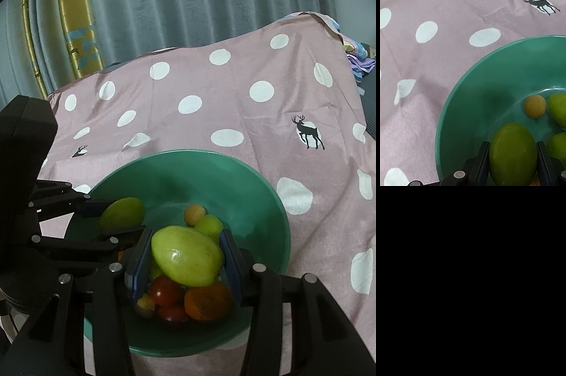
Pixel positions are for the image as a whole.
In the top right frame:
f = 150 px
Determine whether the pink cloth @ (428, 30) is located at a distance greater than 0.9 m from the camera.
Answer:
no
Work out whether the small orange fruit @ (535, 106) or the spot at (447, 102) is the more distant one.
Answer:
the small orange fruit @ (535, 106)
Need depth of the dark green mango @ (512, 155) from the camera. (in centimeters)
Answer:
roughly 8.7 cm
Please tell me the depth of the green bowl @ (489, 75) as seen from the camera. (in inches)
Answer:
roughly 6.3 in
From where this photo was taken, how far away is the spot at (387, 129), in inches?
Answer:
roughly 8.9 in
